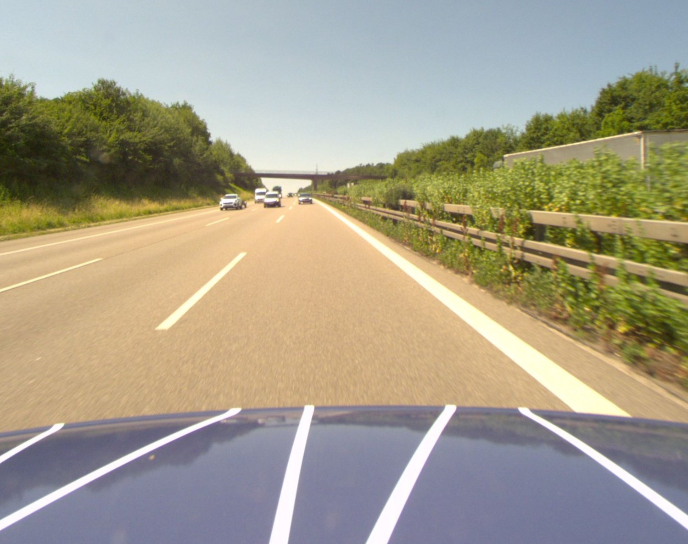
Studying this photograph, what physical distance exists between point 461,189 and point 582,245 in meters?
3.57

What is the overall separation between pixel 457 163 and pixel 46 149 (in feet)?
215

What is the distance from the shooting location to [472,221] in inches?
342

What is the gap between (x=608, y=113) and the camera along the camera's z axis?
128 feet

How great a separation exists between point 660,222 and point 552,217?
2.17 meters

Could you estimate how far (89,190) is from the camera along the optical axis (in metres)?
33.9

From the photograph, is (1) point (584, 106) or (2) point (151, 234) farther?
(1) point (584, 106)

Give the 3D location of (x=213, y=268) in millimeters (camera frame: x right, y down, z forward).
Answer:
(-3036, -115, 9485)

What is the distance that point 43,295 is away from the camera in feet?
23.8

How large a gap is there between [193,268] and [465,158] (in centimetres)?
7044

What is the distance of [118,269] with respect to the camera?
9.69 meters

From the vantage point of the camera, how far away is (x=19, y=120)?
24180 millimetres

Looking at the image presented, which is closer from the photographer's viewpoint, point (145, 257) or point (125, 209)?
point (145, 257)

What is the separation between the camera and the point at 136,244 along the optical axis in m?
14.6

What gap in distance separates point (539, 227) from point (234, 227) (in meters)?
16.8

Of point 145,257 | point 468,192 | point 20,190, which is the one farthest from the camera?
point 20,190

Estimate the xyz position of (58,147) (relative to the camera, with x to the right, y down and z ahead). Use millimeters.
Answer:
(-22546, -9670, 29817)

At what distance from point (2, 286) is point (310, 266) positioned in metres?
6.35

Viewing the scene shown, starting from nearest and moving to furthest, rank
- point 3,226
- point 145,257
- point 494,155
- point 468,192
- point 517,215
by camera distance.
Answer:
point 517,215 < point 468,192 < point 145,257 < point 3,226 < point 494,155

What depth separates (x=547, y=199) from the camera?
6.64m

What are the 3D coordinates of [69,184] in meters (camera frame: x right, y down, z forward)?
(-23.24, -7.30, 32.66)

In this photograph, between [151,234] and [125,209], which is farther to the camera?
[125,209]

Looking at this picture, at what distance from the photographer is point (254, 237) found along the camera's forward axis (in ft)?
52.0
